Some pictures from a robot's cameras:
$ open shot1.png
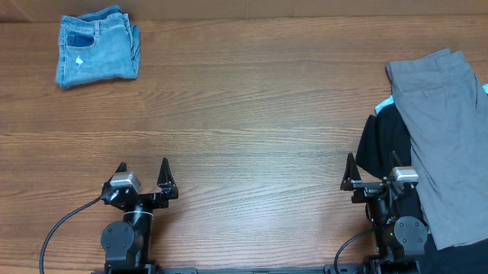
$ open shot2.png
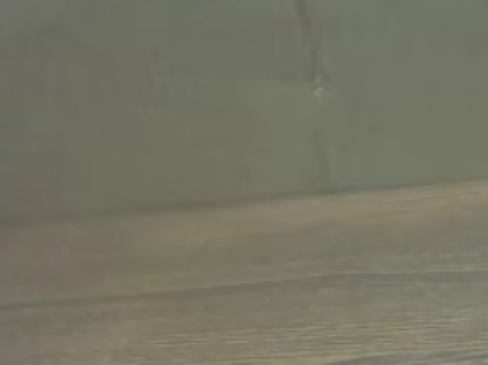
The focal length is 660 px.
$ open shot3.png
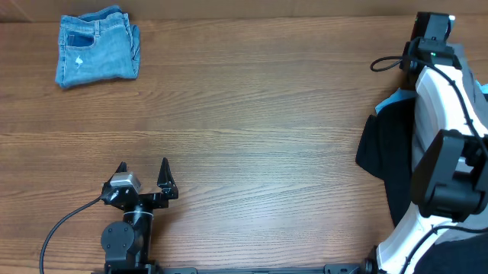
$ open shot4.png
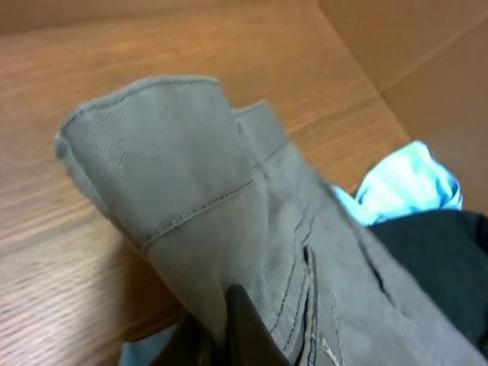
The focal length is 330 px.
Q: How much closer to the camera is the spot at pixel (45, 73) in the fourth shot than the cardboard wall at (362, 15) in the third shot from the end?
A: 307 mm.
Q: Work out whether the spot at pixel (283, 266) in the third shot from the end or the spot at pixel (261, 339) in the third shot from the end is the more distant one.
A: The spot at pixel (283, 266) in the third shot from the end.
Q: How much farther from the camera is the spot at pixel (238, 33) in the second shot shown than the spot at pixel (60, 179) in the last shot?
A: 365 mm.
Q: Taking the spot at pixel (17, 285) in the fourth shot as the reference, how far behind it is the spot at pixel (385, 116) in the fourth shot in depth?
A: 202 mm.
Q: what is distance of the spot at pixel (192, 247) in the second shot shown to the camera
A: 594 mm.
